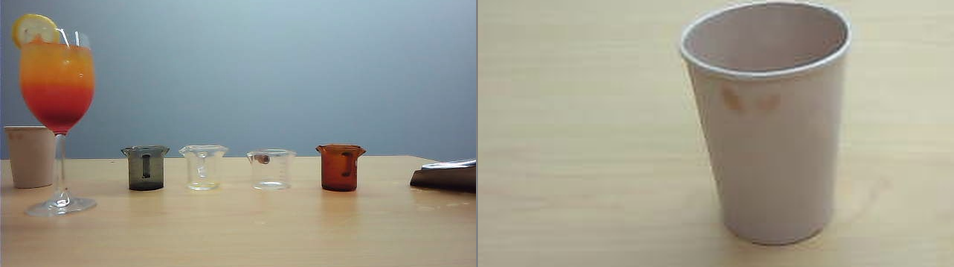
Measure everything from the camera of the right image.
Prompt: How much jaw opening does the beige paper cup at (x=768, y=117) require in m? No need to be exact.
Response: 0.06 m.

Prompt: What is the longest dimension of the beige paper cup at (x=768, y=117) in m? No need to be exact.
Response: 0.11 m.

Prompt: How far off is the beige paper cup at (x=768, y=117) from whoever took this picture in m? No need to be exact.
Response: 0.32 m.

